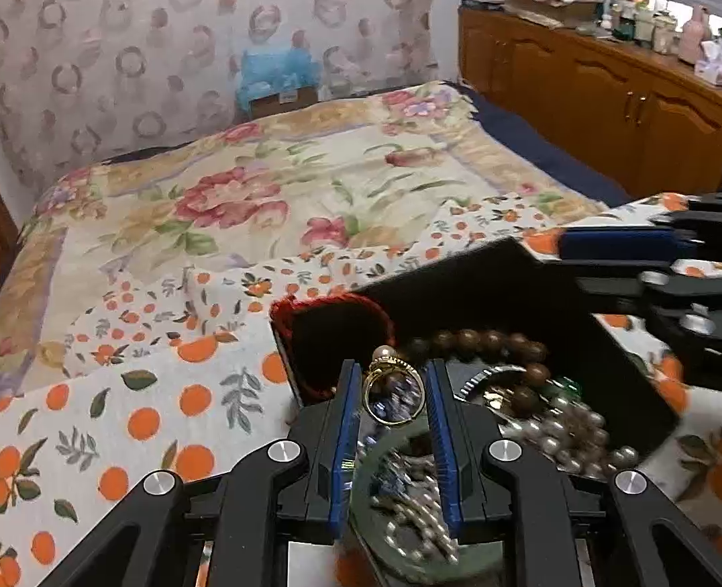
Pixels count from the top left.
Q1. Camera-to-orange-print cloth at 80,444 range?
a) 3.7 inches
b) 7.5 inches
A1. b)

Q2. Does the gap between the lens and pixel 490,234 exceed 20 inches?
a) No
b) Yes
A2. b)

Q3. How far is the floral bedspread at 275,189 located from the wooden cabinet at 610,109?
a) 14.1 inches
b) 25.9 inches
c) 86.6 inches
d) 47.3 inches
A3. d)

